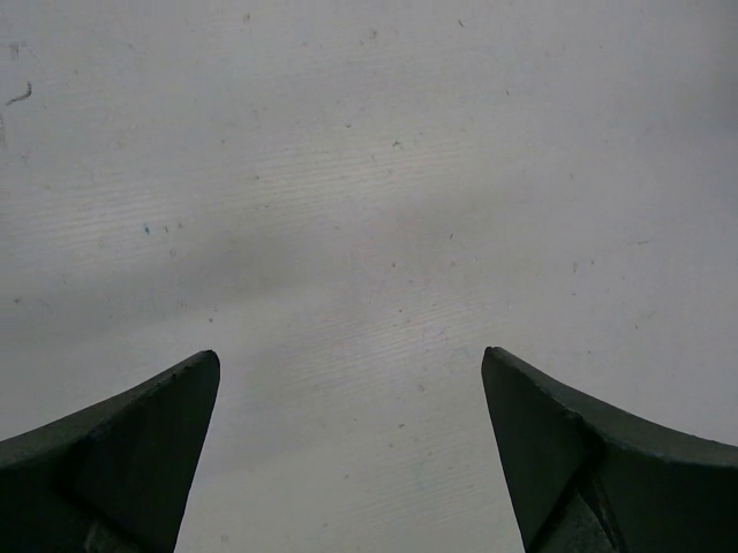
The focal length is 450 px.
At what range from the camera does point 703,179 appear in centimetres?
35.0

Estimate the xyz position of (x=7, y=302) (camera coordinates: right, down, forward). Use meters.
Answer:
(-0.202, 0.012, 0.243)

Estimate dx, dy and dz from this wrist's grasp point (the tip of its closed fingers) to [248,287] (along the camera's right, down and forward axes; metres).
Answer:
(-0.070, -0.020, 0.125)

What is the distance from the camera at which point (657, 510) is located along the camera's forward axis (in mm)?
61

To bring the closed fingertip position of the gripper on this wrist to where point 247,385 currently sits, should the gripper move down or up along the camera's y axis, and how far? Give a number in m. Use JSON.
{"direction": "down", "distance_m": 0.041}

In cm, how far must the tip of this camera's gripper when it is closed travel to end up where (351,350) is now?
14.8

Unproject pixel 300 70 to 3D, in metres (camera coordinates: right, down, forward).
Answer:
(-0.045, -0.125, 0.267)

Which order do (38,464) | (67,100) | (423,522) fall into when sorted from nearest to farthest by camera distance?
(38,464), (67,100), (423,522)

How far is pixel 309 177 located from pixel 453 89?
0.366 ft

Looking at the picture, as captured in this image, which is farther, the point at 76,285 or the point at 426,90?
the point at 426,90

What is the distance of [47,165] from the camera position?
240 mm

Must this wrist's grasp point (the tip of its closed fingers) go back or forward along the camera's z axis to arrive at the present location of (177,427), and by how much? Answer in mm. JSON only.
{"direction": "back", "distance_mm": 34}

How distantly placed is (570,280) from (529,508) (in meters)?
0.25

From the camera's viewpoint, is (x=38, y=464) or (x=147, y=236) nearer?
(x=38, y=464)

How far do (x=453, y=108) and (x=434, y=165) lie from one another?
0.04 metres

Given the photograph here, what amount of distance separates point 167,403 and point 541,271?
0.28 metres

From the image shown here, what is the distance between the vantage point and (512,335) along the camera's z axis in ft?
1.06

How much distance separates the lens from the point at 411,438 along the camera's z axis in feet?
1.02

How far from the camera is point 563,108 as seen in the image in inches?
12.31

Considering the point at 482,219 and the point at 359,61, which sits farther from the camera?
the point at 482,219

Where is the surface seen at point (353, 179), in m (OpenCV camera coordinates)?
(-0.014, -0.063, 0.282)

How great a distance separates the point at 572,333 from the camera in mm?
335

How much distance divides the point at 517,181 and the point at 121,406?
28.0 centimetres

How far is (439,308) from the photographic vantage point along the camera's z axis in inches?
12.07

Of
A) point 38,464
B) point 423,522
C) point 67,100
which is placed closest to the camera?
point 38,464

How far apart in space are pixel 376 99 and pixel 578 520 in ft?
0.84

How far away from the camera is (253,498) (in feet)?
0.95
